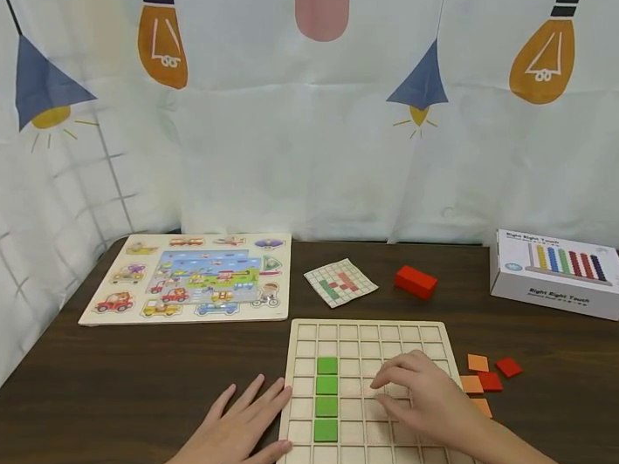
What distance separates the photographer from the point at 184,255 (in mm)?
730

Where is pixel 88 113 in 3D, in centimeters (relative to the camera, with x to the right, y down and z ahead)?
(-33.2, -20.0, 62.3)

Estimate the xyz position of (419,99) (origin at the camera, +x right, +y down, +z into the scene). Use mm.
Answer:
(161, -216, 577)

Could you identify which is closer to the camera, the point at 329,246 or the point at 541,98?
the point at 541,98

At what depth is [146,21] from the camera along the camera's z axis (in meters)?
0.551

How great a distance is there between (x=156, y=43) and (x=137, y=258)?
0.384 m

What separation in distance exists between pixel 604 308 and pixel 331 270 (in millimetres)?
423

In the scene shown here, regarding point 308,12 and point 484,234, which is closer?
point 308,12

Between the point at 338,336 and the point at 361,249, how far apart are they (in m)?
0.223

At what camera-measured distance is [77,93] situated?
0.597 meters

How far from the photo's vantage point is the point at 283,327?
0.598 m

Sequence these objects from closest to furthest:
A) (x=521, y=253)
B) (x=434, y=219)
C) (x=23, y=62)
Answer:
(x=23, y=62) → (x=521, y=253) → (x=434, y=219)

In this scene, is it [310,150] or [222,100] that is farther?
[310,150]

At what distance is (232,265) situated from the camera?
704mm

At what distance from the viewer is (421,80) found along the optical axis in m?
0.558

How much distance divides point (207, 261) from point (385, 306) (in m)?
0.312

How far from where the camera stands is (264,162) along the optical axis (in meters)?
0.694

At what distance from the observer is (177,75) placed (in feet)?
1.933

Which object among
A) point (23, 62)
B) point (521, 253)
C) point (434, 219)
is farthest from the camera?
point (434, 219)

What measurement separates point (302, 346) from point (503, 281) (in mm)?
331

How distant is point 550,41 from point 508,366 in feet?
1.593

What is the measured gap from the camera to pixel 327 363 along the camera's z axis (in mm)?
543

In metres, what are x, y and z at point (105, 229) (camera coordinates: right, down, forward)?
(-0.364, -0.006, 0.749)
